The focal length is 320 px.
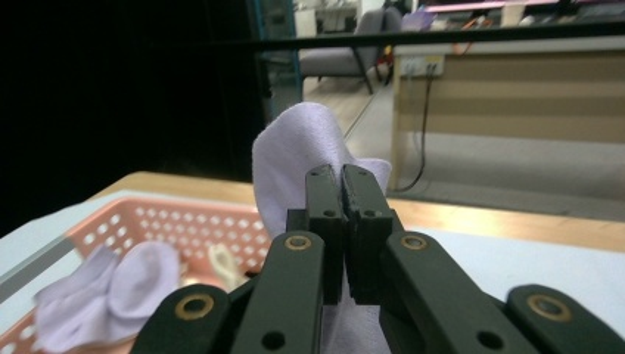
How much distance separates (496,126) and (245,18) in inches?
44.93

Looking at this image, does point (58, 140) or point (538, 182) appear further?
point (538, 182)

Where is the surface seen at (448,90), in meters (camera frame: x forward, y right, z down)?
(1.343, 0.576, -0.362)

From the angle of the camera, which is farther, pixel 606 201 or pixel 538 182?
pixel 538 182

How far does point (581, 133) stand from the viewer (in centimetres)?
127.4

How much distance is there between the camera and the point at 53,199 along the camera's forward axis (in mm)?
1160

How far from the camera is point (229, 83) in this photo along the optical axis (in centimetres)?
137.4

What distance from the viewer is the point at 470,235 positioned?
1.158 ft

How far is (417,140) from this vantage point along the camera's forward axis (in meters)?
1.539

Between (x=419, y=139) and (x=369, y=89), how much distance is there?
1.997 meters

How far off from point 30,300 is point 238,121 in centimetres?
118.4

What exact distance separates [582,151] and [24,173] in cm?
268.7

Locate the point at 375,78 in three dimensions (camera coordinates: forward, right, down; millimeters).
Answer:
(3649, 720, -1114)

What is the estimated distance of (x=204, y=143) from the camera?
4.910 ft

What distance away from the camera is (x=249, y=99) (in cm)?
146.8

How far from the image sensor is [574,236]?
0.355 metres

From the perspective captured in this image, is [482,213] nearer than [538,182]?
Yes

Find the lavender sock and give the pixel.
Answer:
(298,151)
